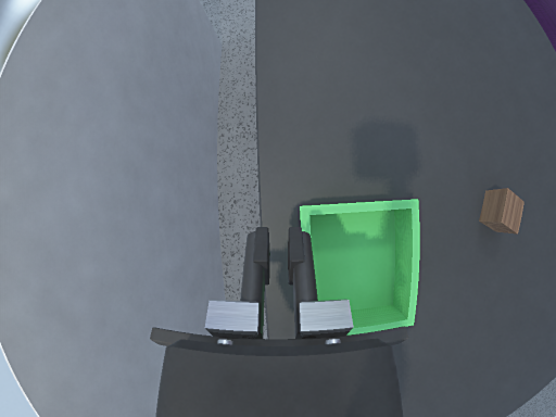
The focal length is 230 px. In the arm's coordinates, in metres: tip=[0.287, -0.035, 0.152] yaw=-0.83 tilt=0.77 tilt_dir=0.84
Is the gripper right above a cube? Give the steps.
Cube: pixel (502, 211)
Where the gripper would land, going straight down: (287, 229)
Error right in the image ≈ 0.198 m
Error up in the image ≈ 0.012 m
Image right, in the arm's axes = (cos(yaw), sin(yaw)) = (cos(-0.83), sin(-0.83)) = (0.675, -0.738)
Image up, in the arm's axes = (-sin(yaw), cos(yaw)) = (0.738, 0.675)
Move = error right × image right + error up × image up = 0.198 × (0.675, -0.738) + 0.012 × (0.738, 0.675) = (0.143, -0.138) m
Target = tip + move = (0.287, -0.035) + (0.143, -0.138) = (0.430, -0.173) m
Length of the move = √(0.143² + (-0.138)²) = 0.199 m
Lined up (within 0.02 m)? 0.199 ≥ 0.02, so no
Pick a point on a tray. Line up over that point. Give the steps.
Tray: pixel (367, 260)
Where the gripper would land, going straight down: (287, 229)
Error right in the image ≈ 0.066 m
Error up in the image ≈ -0.025 m
Image right, in the arm's axes = (cos(yaw), sin(yaw)) = (cos(-0.83), sin(-0.83)) = (0.675, -0.738)
Image up, in the arm's axes = (-sin(yaw), cos(yaw)) = (0.738, 0.675)
Move = error right × image right + error up × image up = 0.066 × (0.675, -0.738) + (-0.025) × (0.738, 0.675) = (0.026, -0.066) m
Target = tip + move = (0.287, -0.035) + (0.026, -0.066) = (0.313, -0.101) m
Length of the move = √(0.026² + (-0.066)²) = 0.071 m
Lined up to begin with (within 0.02 m)? 0.071 ≥ 0.02, so no
